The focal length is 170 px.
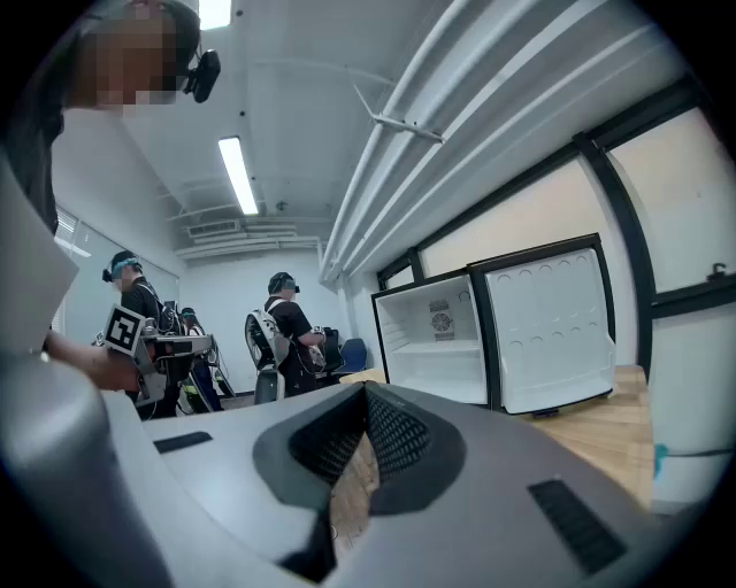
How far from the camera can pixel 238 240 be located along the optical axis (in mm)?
2540

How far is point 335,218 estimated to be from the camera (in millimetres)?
3140

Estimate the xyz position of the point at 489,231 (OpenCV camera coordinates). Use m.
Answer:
(0.885, -0.478, 1.056)

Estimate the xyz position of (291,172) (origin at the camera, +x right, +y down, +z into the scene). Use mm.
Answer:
(-1054, -1760, 2026)

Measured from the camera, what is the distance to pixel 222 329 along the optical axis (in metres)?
2.623

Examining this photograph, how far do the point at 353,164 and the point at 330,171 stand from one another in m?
0.359

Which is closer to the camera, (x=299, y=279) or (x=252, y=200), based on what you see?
(x=252, y=200)

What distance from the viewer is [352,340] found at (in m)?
2.767

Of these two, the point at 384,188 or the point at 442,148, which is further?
the point at 384,188

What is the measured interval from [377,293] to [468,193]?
3.074 feet

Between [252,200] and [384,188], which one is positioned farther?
[252,200]

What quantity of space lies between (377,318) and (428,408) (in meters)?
0.645

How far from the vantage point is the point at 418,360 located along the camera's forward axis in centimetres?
82.4

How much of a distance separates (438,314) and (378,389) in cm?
72.1

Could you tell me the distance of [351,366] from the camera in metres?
2.535

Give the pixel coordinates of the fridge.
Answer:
(437, 343)

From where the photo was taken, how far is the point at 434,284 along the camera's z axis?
553 millimetres

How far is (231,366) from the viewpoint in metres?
2.575
